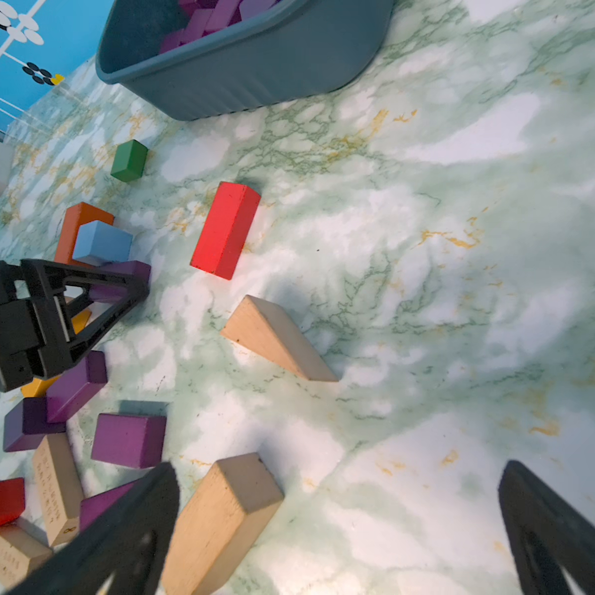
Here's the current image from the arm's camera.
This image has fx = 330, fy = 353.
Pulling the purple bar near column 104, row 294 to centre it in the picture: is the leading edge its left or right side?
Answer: right
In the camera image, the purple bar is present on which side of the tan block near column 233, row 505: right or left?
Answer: left
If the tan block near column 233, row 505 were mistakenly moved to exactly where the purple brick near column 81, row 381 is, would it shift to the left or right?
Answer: left
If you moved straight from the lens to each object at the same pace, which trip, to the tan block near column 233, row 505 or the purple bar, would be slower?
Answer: the purple bar
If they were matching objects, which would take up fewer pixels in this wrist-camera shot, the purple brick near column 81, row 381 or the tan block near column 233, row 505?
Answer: the purple brick
